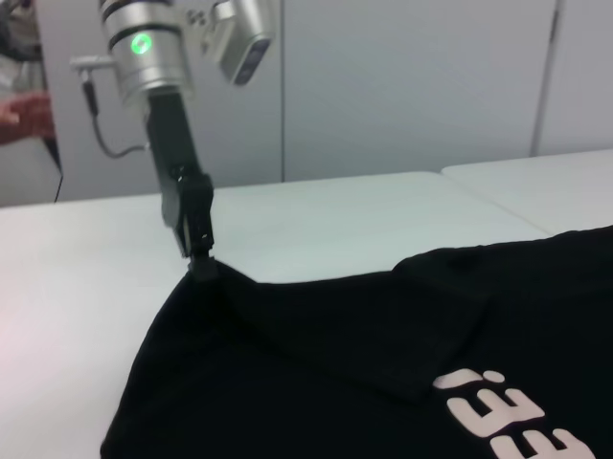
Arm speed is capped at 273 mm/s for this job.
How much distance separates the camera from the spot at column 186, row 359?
~411 millimetres

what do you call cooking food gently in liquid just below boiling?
simmering

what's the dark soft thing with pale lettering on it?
a black piece of fabric, maybe a shirt

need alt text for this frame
A robot gripper at the edge of a black garment on a white table.

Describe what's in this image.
A robot arm with a glowing green light has its dark gripper at the edge of a black printed cloth lying on a white surface.

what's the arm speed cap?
273 mm/s

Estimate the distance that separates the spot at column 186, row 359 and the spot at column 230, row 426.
~77 millimetres

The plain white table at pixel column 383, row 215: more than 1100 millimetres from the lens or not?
nope

